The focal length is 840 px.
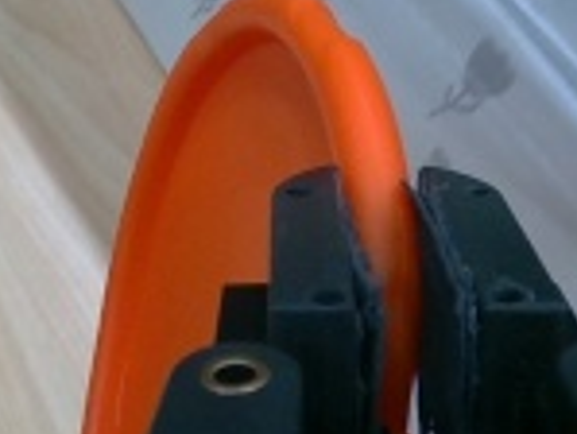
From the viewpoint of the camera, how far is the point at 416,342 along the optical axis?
9.6cm

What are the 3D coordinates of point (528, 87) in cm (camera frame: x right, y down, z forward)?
(7.4, -4.0, 25.5)

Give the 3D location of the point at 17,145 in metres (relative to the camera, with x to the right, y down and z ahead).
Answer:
(-0.135, -0.036, 0.421)

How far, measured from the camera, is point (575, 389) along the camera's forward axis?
0.07 m

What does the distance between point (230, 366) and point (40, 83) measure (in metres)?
0.40

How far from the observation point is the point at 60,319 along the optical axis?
0.38 meters

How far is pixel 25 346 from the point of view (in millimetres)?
368

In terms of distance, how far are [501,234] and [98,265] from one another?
1.068ft

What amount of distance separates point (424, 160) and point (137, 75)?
0.714 ft

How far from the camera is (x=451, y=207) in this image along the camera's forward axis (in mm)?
101

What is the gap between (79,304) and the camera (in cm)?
38.4

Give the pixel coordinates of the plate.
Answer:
(238, 218)

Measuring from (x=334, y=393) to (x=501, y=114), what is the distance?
7.94 inches

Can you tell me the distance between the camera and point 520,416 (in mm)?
80

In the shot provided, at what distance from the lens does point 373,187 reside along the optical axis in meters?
0.11
